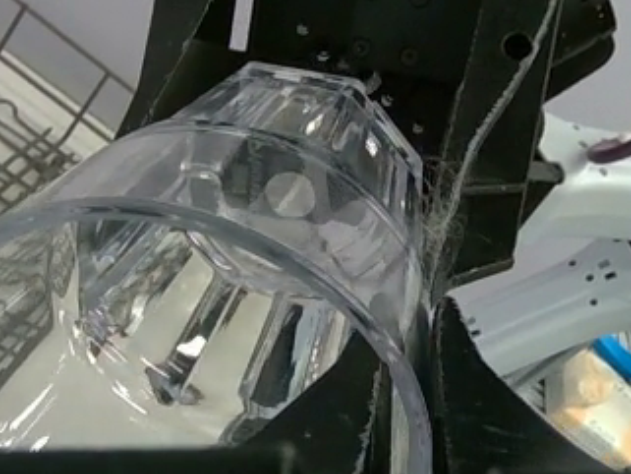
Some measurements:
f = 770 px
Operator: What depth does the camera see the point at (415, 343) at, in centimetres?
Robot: It's 12 cm away.
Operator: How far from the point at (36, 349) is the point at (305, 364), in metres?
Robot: I'd say 0.05 m.
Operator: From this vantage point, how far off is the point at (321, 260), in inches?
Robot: 4 in or so.
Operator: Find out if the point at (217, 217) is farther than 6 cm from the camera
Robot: Yes.
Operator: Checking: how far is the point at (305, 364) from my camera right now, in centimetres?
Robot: Somewhere near 17 cm.
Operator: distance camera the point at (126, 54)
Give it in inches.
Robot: Estimated at 32 in.
